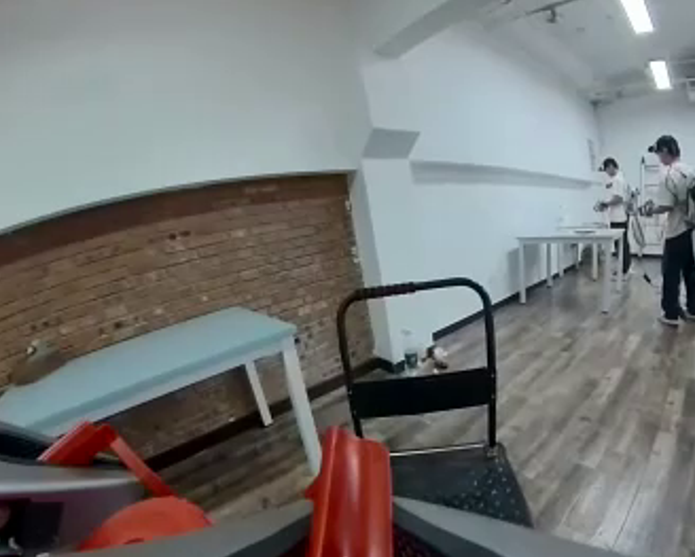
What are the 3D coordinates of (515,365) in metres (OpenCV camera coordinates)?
(1.138, 0.554, 1.918)

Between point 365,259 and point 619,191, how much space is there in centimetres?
387.2

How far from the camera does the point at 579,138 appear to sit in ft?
14.671

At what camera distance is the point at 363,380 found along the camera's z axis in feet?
7.006

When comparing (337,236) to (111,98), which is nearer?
(111,98)

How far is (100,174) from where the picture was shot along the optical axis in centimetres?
122.7

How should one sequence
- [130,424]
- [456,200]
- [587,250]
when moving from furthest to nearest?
[587,250], [456,200], [130,424]

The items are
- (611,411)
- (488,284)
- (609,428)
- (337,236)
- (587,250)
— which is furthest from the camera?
(587,250)

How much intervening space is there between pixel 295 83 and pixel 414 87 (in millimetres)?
1071

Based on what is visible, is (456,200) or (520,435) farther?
(456,200)

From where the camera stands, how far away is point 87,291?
1.291 meters

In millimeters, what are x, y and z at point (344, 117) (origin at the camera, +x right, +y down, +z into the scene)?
(-25, -997, 1929)

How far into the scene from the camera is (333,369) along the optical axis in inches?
81.08

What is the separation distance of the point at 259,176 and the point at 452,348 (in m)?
1.830

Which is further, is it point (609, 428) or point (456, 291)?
point (456, 291)

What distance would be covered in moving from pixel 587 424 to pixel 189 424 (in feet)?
6.789

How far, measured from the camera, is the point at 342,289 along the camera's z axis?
6.887 ft

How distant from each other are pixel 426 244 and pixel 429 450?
1790 millimetres

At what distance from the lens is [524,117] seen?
333.9 centimetres

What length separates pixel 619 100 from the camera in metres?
4.518

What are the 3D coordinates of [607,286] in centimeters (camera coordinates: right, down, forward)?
(251.3, -1.7, 258.5)

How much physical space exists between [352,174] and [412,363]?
1297mm

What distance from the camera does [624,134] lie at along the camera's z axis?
461.8 cm
